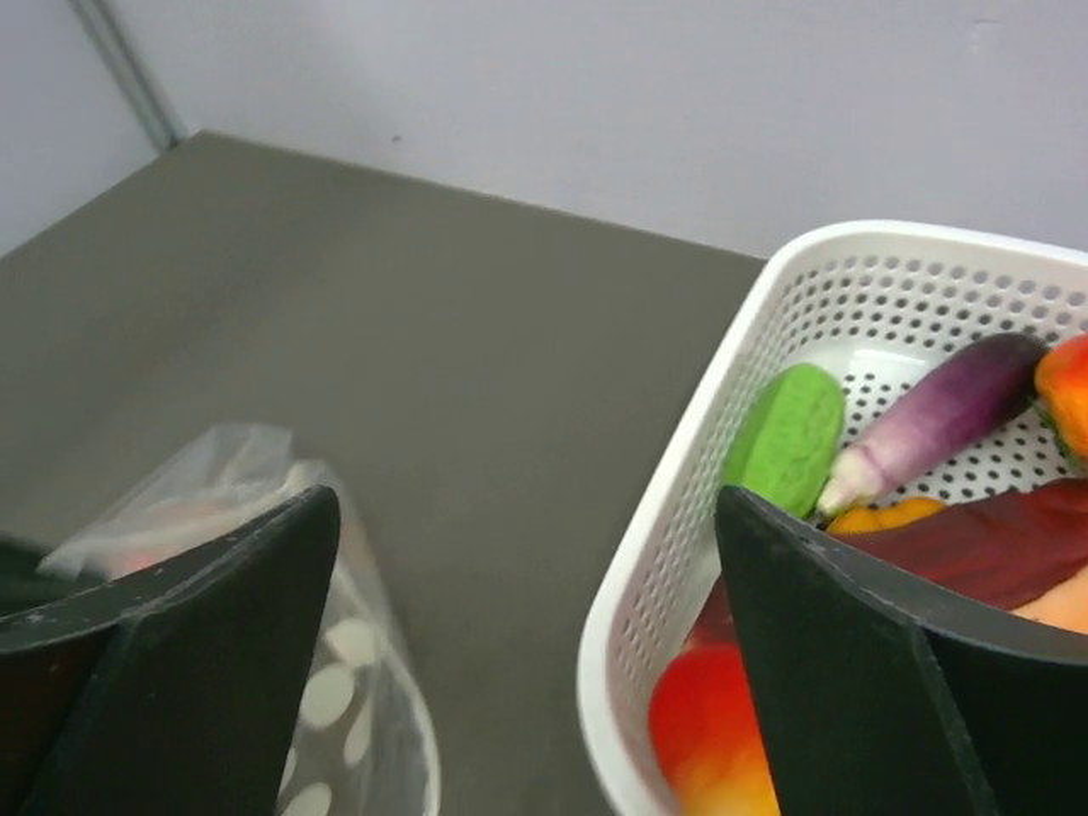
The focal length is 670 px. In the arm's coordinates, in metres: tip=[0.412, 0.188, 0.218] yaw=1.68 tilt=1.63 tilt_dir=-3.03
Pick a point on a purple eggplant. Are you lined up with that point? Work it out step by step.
Purple eggplant: at (980, 390)
Going straight down, the gripper lands at: (569, 766)
Gap right in the picture ~ 0.224 m
Gap up in the picture ~ 0.159 m
Picture right, in the arm's axes = (cos(yaw), sin(yaw)) = (cos(1.68), sin(1.68)) = (-0.109, 0.994)
Picture up, in the arm's axes = (-sin(yaw), cos(yaw)) = (-0.994, -0.109)
Move = gap right * picture right + gap up * picture up = 0.224 * (-0.109, 0.994) + 0.159 * (-0.994, -0.109) = (-0.182, 0.205) m
Target = tip + move = (0.412, 0.188) + (-0.182, 0.205) = (0.230, 0.393) m
Length of the move = sqrt((-0.182)**2 + 0.205**2) = 0.274 m
Lined up (within 0.02 m)? 0.274 >= 0.02, so no
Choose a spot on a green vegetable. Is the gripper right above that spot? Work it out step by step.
Green vegetable: at (779, 458)
Going straight down, the gripper lands at: (569, 766)
Gap right in the picture ~ 0.111 m
Gap up in the picture ~ 0.122 m
Picture right, in the arm's axes = (cos(yaw), sin(yaw)) = (cos(1.68), sin(1.68)) = (-0.109, 0.994)
Picture up, in the arm's axes = (-sin(yaw), cos(yaw)) = (-0.994, -0.109)
Move = gap right * picture right + gap up * picture up = 0.111 * (-0.109, 0.994) + 0.122 * (-0.994, -0.109) = (-0.133, 0.097) m
Target = tip + move = (0.412, 0.188) + (-0.133, 0.097) = (0.279, 0.285) m
Length of the move = sqrt((-0.133)**2 + 0.097**2) = 0.165 m
Lined up (within 0.02 m)? 0.165 >= 0.02, so no
